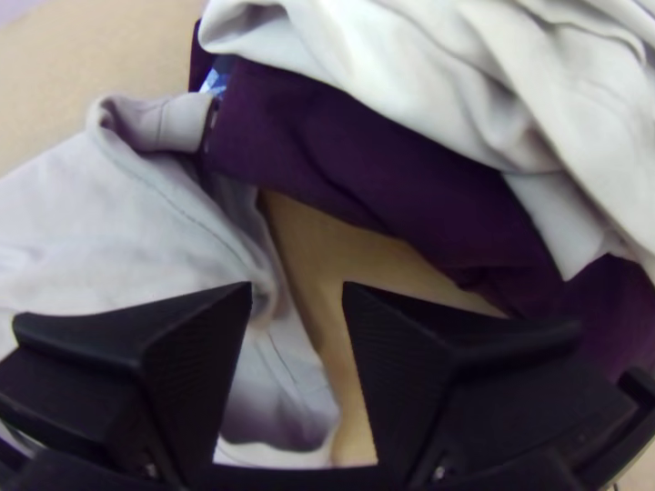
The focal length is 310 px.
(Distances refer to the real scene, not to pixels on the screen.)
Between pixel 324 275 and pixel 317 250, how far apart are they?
0.044ft

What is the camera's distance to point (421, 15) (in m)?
0.068

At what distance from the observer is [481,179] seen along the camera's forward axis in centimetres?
9.2

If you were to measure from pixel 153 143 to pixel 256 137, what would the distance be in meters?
0.050

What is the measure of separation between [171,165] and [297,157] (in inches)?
2.43

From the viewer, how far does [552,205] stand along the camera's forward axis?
0.080 metres

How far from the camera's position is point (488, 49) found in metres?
0.063

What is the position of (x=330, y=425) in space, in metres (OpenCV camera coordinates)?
(0.004, 0.096, 0.146)

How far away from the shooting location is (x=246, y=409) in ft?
0.457

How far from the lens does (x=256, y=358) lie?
0.143 metres

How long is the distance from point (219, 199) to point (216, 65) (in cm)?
6.2

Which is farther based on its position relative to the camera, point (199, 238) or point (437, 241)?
point (199, 238)

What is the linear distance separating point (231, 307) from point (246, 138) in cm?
5.8

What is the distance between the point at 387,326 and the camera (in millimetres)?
75

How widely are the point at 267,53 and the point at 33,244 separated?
0.532 ft

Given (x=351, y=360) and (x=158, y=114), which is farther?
(x=351, y=360)

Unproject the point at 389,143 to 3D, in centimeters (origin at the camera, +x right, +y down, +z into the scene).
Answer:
(2.0, -3.2, 9.4)

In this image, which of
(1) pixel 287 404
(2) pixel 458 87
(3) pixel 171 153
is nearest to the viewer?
(2) pixel 458 87

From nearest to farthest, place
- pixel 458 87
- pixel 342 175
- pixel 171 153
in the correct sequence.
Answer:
pixel 458 87, pixel 342 175, pixel 171 153

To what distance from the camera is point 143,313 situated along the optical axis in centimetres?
6.0

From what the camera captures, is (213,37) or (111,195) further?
(111,195)

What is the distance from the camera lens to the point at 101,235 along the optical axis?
124 millimetres

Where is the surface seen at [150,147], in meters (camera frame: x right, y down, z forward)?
(-0.075, -0.040, 0.113)
